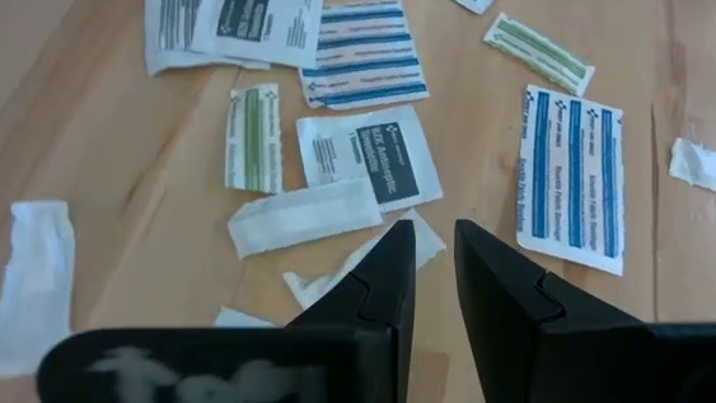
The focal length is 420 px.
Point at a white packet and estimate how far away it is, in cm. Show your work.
Location: (370, 144)
Endpoints: (304, 170), (430, 154)
Size in the image = √((430 − 304)² + (170 − 154)²) = 127 px
Actual size ≈ 5.7 cm
Distance = focal length × actual size ÷ size in the image = 420 × 5.7 ÷ 127 = 18.9 cm
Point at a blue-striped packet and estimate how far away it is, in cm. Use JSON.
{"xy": [571, 226], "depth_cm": 19.0}
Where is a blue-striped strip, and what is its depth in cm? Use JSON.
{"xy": [542, 130], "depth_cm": 20.7}
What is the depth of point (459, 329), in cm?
16.6
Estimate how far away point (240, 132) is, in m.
0.18
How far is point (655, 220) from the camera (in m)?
0.20
